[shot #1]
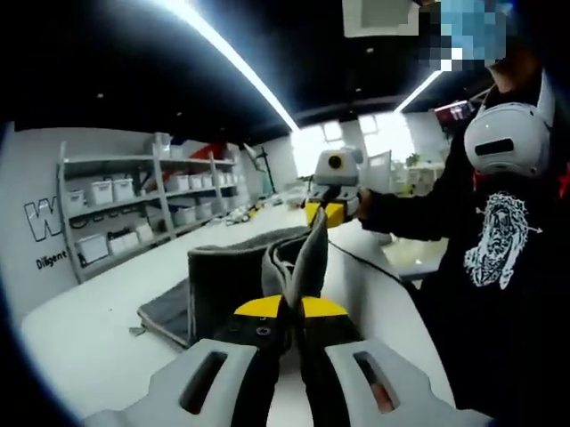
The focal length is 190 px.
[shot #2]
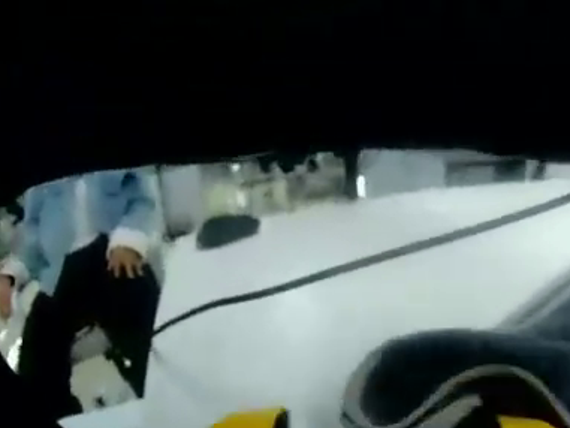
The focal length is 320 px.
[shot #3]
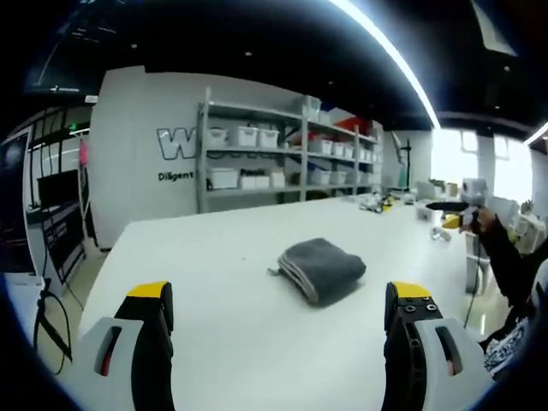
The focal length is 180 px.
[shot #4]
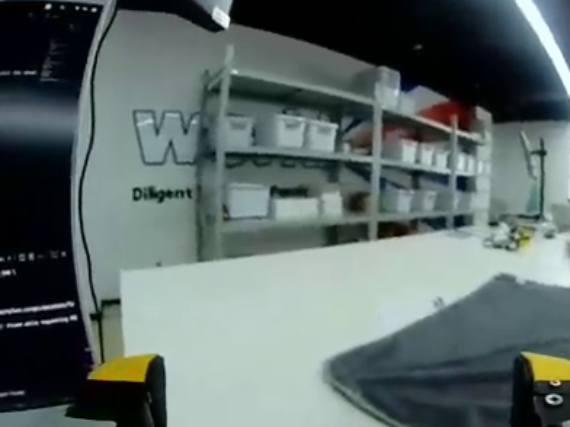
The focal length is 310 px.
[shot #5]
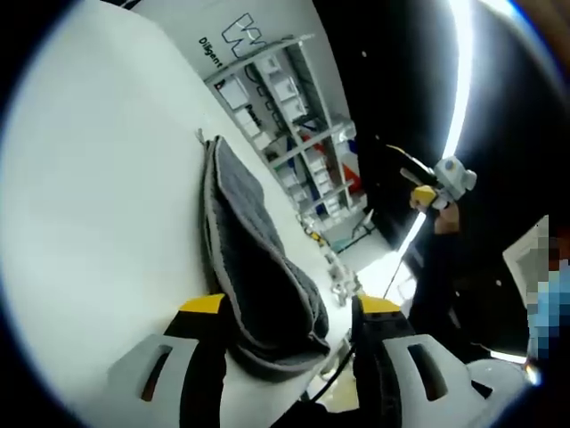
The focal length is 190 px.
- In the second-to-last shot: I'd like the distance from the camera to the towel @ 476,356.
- 0.38 m
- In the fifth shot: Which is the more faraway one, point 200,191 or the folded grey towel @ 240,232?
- point 200,191
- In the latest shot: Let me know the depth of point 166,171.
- 0.17 m
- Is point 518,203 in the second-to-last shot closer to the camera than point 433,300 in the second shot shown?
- no
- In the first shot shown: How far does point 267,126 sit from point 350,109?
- 2.50 m
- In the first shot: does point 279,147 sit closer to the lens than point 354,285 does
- no
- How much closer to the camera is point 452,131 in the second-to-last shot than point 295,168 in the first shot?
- 2.35 m
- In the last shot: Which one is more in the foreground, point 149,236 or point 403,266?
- point 149,236
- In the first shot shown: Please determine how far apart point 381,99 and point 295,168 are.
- 3.45 m
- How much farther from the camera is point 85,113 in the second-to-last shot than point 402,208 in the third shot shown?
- 0.76 m
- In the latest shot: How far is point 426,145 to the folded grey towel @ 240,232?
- 3.05 m
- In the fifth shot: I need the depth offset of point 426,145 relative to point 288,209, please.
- 1.05 m
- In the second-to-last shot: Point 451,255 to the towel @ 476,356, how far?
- 0.77 m
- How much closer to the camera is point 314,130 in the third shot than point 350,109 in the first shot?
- 1.45 m
